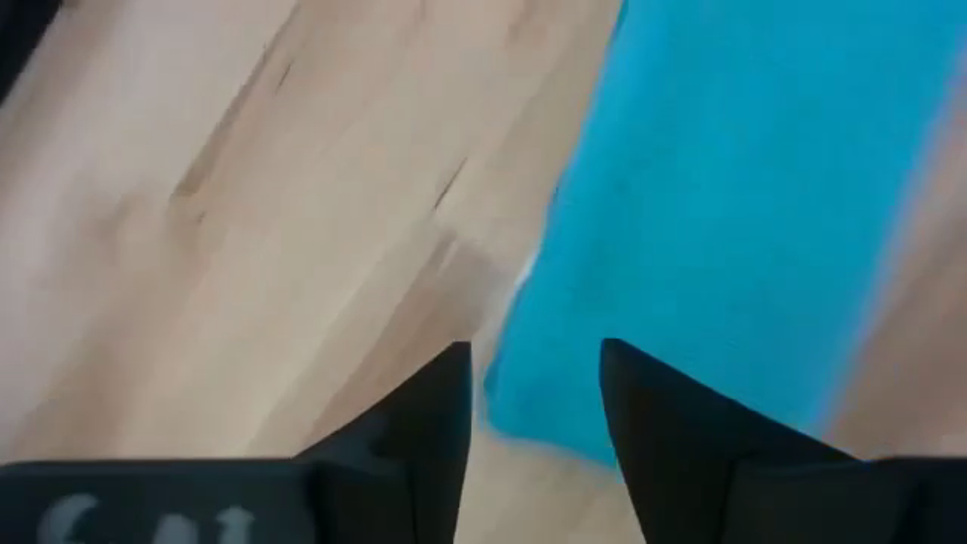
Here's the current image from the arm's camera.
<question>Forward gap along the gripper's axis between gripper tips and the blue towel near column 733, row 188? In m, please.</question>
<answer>Around 0.058 m to go.</answer>
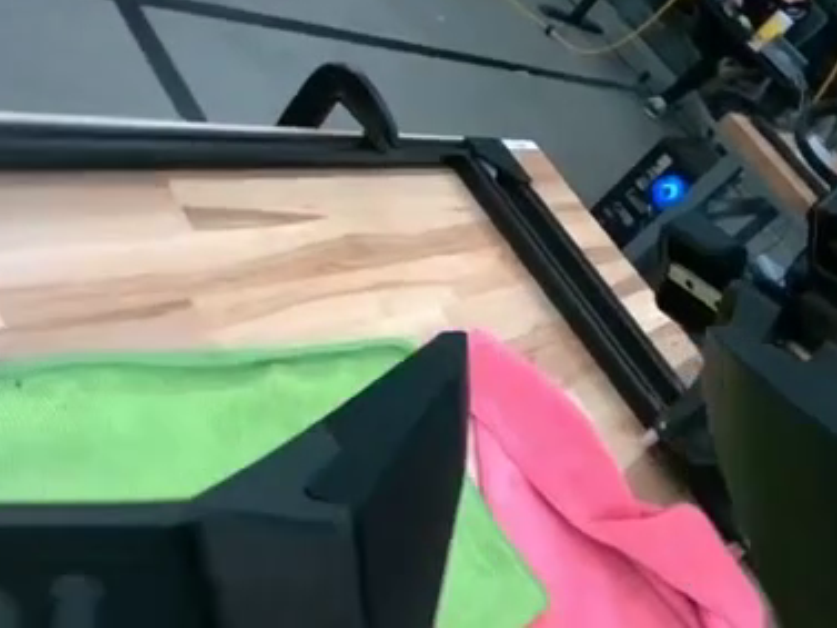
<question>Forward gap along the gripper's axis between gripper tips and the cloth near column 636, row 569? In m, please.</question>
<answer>Around 0.272 m to go.</answer>
